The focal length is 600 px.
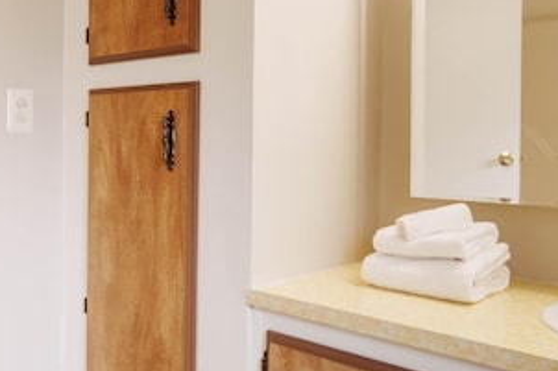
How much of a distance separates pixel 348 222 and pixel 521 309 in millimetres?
516

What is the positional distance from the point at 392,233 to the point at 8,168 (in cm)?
110

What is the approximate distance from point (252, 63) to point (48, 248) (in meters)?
0.93

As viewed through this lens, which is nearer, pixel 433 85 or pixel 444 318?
pixel 444 318

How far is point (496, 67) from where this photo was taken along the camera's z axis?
64.7 inches

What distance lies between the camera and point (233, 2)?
1.41 meters

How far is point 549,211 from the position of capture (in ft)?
5.28

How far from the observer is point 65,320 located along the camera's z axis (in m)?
1.89

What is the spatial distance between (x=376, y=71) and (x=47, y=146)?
1.03m

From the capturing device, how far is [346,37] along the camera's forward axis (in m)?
1.68

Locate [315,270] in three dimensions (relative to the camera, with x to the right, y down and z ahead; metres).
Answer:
(0.09, 0.22, 1.62)

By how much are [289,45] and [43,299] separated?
110 cm

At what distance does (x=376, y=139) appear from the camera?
1.85 meters

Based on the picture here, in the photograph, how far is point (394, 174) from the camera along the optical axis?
1844 mm

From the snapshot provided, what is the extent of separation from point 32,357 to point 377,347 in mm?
1124

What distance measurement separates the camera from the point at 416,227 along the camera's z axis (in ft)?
4.72

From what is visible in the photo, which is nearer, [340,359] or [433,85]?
[340,359]

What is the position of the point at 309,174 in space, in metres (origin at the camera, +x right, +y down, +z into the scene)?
(0.07, -0.03, 1.58)

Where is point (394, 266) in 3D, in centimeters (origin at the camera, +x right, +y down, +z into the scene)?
(26, 19, 145)

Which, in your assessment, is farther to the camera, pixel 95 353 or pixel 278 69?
pixel 95 353

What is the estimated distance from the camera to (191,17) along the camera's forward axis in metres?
1.47
